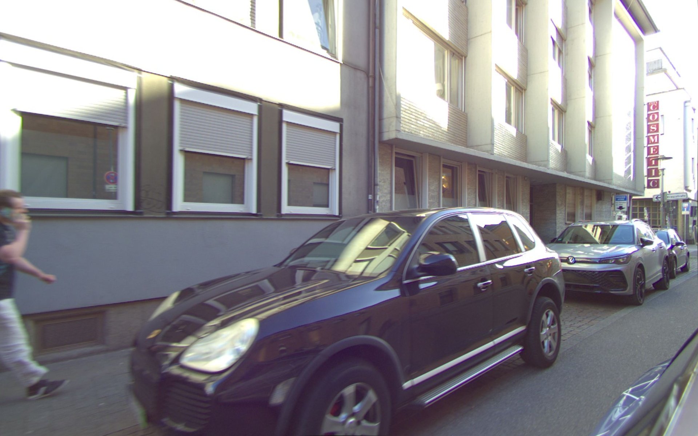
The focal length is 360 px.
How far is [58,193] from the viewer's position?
13.1 ft

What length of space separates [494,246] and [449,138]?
565 cm

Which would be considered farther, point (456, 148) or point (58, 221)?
point (456, 148)

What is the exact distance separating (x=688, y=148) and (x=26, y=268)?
37860 mm

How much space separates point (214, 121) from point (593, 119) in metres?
16.7

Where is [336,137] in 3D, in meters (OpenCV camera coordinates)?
(-0.14, -1.30, 6.38)

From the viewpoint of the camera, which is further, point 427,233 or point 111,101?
point 111,101

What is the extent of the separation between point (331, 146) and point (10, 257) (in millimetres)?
4405

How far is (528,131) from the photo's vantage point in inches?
464

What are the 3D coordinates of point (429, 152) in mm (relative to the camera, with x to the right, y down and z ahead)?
(1943, -1362, 8272)

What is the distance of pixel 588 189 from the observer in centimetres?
1567

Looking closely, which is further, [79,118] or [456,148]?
[456,148]

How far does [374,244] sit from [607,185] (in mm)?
15895

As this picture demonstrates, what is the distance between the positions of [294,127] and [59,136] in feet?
19.5

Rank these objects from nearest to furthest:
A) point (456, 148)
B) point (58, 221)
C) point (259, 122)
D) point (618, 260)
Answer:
1. point (58, 221)
2. point (259, 122)
3. point (618, 260)
4. point (456, 148)

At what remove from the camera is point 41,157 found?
12.2 m

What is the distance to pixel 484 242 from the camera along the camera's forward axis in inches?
136

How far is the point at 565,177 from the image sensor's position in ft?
42.6

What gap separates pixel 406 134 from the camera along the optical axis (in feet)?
22.9

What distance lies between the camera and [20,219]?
122 inches

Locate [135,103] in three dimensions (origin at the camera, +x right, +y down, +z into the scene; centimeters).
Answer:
(-252, -128, 435)

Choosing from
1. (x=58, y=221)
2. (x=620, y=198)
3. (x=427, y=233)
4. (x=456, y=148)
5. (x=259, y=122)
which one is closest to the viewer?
(x=427, y=233)

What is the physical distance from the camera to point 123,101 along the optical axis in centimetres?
427
